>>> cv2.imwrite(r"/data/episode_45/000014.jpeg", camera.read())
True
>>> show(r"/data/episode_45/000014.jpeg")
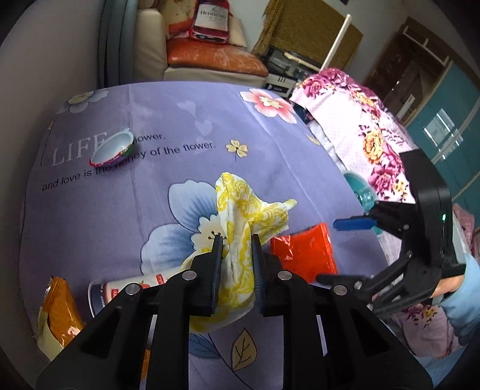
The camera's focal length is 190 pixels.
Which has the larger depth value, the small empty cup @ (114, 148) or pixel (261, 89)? pixel (261, 89)
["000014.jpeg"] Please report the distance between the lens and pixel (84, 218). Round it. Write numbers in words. six inches
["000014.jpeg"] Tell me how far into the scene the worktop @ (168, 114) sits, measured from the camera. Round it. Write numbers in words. twelve inches
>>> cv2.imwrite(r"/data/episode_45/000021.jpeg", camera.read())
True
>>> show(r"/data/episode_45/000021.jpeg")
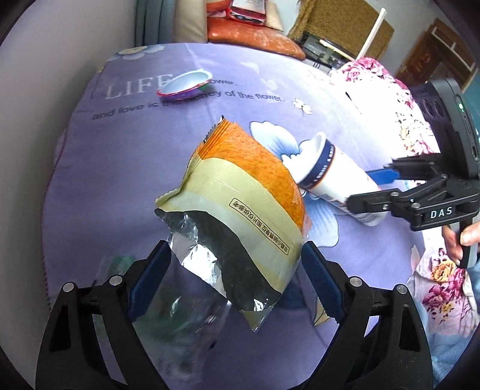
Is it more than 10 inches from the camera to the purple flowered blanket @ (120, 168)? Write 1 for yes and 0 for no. 0
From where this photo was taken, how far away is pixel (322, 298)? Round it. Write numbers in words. three inches
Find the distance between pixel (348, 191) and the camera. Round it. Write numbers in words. six inches
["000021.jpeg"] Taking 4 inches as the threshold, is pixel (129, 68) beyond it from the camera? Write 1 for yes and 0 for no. 1
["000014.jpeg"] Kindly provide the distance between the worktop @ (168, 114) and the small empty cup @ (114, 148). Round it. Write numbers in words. five inches
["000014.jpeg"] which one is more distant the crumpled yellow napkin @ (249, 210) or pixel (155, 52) pixel (155, 52)
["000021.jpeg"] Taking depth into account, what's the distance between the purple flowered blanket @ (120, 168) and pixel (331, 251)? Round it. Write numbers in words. nine inches
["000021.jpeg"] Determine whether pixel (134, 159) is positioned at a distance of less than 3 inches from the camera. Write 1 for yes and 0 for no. 0
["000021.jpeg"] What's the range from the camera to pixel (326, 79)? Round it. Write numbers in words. fifteen inches
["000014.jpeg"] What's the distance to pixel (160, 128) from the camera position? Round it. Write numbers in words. eleven inches
